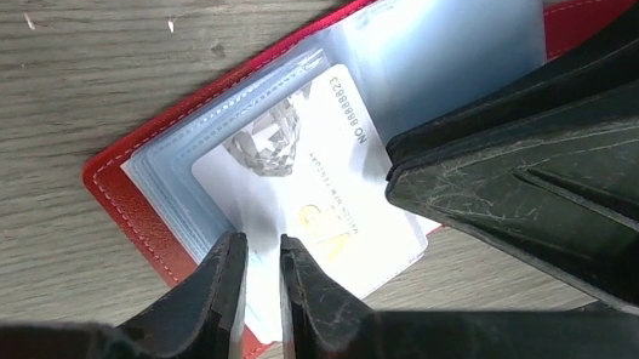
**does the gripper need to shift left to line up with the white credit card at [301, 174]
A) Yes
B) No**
B

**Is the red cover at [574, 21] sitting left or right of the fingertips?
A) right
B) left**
A

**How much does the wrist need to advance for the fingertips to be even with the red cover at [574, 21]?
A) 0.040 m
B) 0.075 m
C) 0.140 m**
B

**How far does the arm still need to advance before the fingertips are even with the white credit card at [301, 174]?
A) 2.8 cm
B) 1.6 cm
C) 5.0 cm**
B

